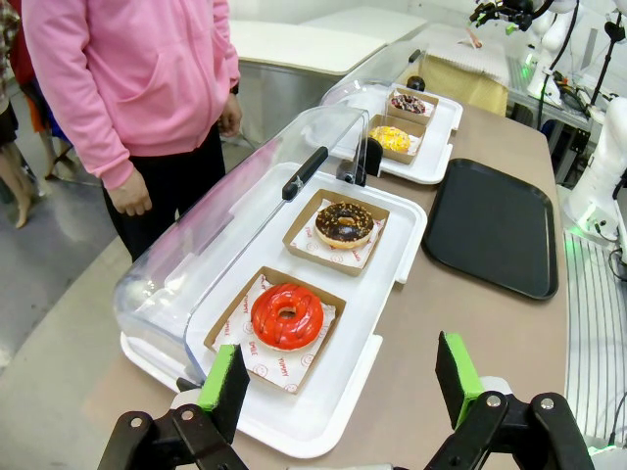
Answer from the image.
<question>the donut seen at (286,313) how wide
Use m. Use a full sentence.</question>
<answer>Edge to edge, the donut seen at (286,313) spans 0.093 metres.</answer>
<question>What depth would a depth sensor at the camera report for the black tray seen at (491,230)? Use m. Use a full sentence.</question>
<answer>The black tray seen at (491,230) appears at a camera distance of 0.616 metres.</answer>
